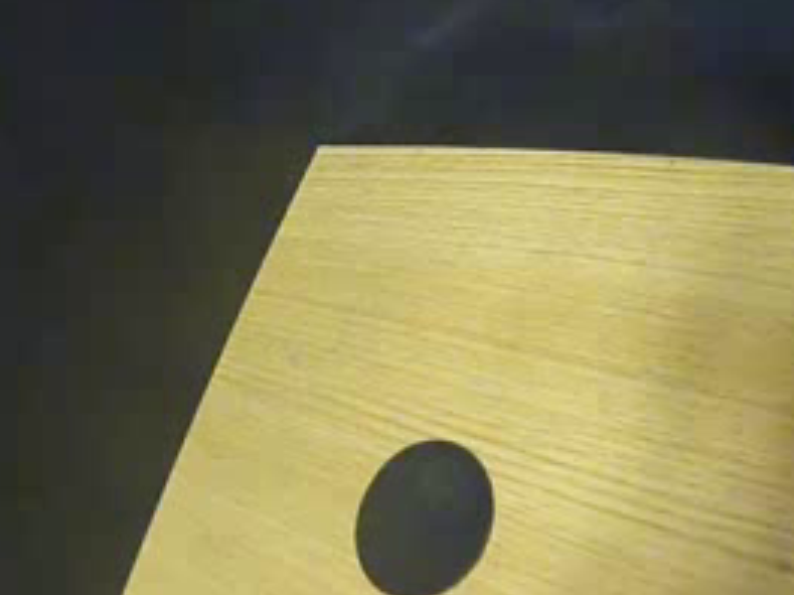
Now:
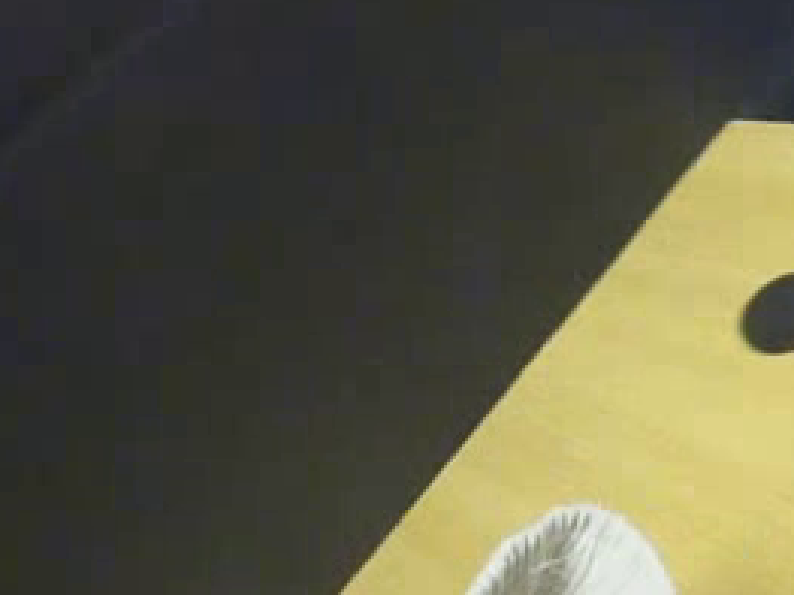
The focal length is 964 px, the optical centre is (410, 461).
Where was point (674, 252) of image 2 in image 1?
[261, 397]
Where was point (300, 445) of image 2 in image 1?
out of view
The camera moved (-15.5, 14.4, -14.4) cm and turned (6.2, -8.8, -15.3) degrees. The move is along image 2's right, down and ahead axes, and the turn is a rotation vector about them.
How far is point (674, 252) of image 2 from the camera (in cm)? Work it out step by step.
In image 1: (261, 397)
Lens distortion: too large to triangulate
Estimated depth ≈ 55.5 cm
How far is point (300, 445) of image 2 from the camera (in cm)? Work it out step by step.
In image 1: out of view, so can't triangulate
Estimated depth ≈ 45.0 cm
